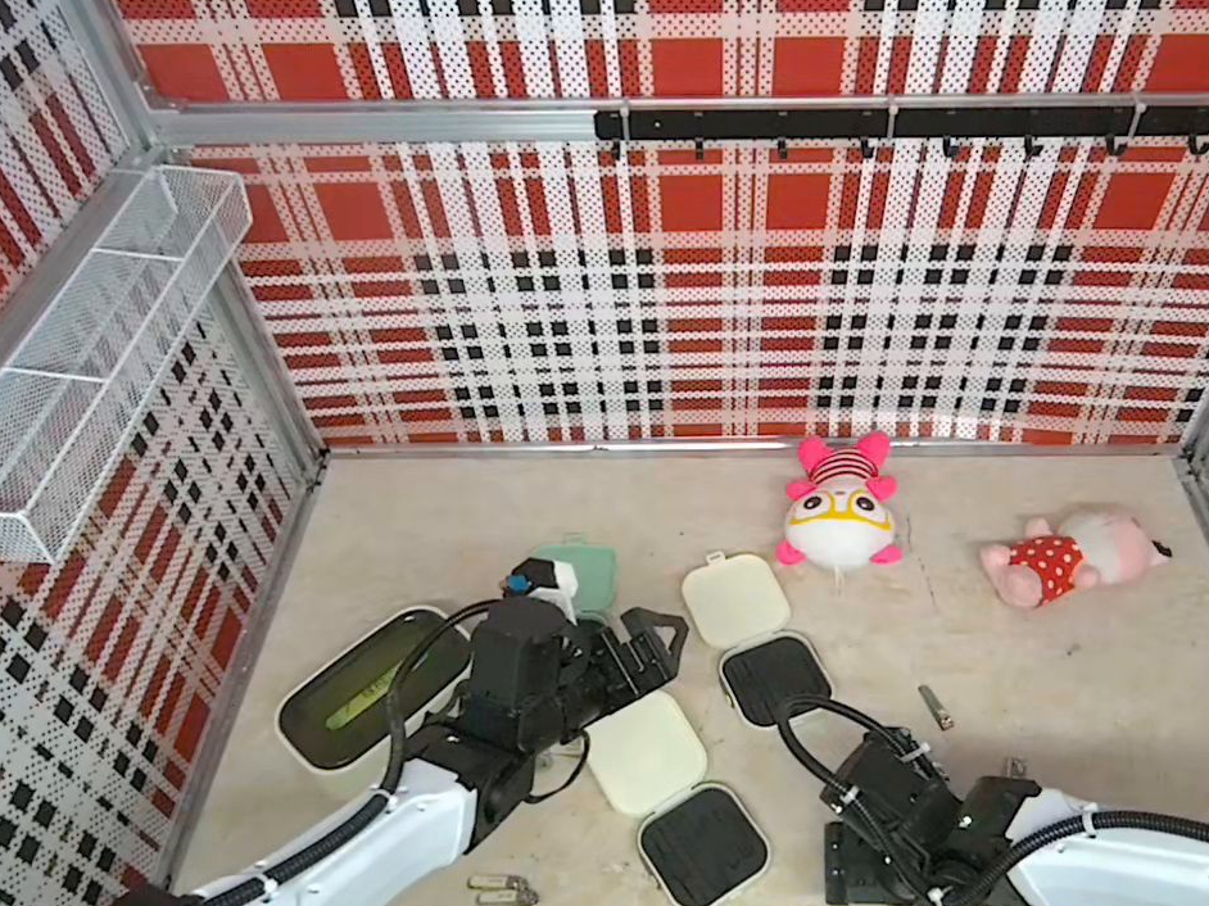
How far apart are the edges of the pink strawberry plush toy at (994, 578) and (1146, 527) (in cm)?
18.8
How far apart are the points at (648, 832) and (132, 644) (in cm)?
53.3
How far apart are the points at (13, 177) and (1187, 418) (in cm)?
128.8
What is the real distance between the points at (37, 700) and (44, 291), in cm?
33.7
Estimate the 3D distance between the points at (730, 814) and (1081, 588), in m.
0.46
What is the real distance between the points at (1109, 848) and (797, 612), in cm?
54.4
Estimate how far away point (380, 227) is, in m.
1.02
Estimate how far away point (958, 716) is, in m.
0.98
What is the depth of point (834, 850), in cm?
80.2
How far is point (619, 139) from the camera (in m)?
0.90
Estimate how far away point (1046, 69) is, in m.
0.90
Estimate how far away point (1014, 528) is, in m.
1.13
